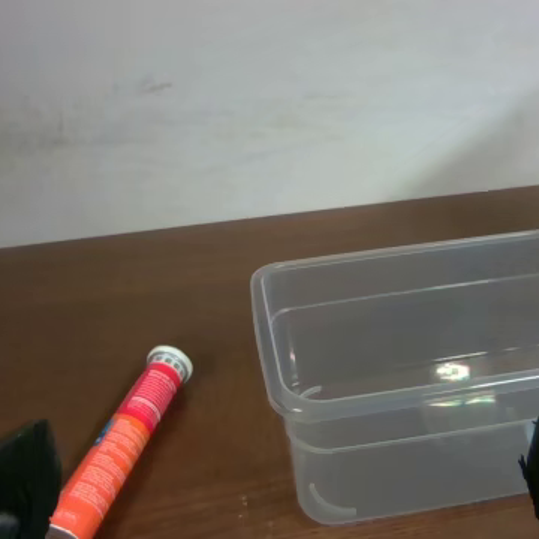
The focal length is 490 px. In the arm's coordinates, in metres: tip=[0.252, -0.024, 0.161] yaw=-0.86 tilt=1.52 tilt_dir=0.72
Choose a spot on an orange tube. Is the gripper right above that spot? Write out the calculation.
Orange tube: at (125, 434)
Where the gripper would land: below the image
Error right in the image ≈ -0.113 m
Error up in the image ≈ 0.142 m
Image right, in the arm's axes = (cos(yaw), sin(yaw)) = (cos(-0.86), sin(-0.86)) = (0.652, -0.758)
Image up, in the arm's axes = (-sin(yaw), cos(yaw)) = (0.758, 0.652)
Move = error right * image right + error up * image up = -0.113 * (0.652, -0.758) + 0.142 * (0.758, 0.652) = (0.034, 0.178) m
Goal = tip + move = (0.252, -0.024) + (0.034, 0.178) = (0.286, 0.154) m
Distance to move = sqrt(0.034^2 + 0.178^2) = 0.181 m
Lined up (within 0.02 m)? 0.181 >= 0.02, so no
